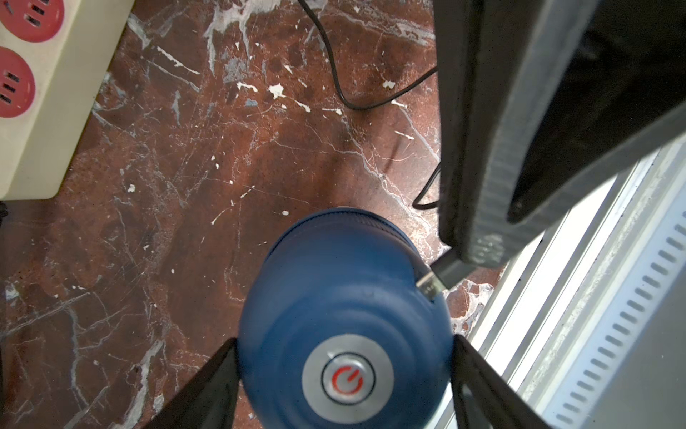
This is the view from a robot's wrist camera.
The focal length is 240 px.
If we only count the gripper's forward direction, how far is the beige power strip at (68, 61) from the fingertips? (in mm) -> ~107 mm
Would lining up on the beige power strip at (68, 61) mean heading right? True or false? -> False
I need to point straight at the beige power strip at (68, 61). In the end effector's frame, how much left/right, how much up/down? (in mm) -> Left: 166 mm and up: 99 mm
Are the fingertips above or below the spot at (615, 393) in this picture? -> Above
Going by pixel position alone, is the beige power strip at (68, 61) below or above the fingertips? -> Above
